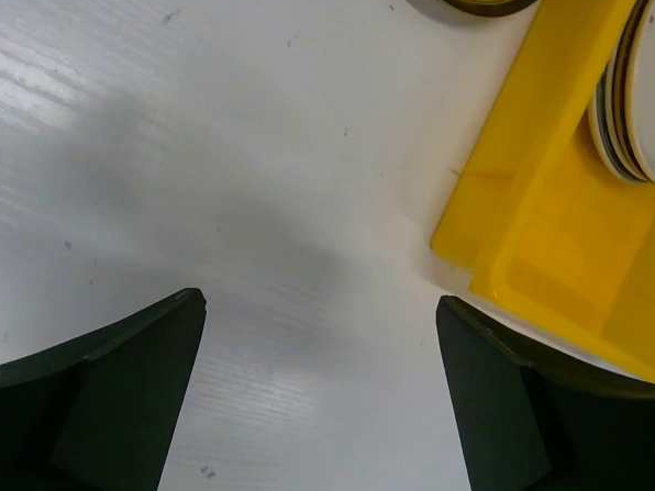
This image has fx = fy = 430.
<question>Compute the depth of the spot at (321,230) in camera coordinates. I need it in m. Tell me briefly.</question>
<answer>Roughly 0.220 metres from the viewpoint.</answer>
<question>how far apart the spot at (545,277) and the spot at (159,446)
I need it in m. Tell me briefly.</question>
<answer>The distance is about 0.287 metres.</answer>
<question>Distance, the spot at (519,416) to the spot at (321,230)? I need it in m. Tell me briefly.</question>
<answer>I get 0.150 metres.</answer>
<question>What distance is the spot at (545,277) from the camera at? I need it in m. Tell me briefly.</question>
<answer>About 0.313 metres from the camera.</answer>
<question>Need depth of the spot at (592,41) from the camera. I need it in m. Tell me briefly.</question>
<answer>Close to 0.201 metres.</answer>
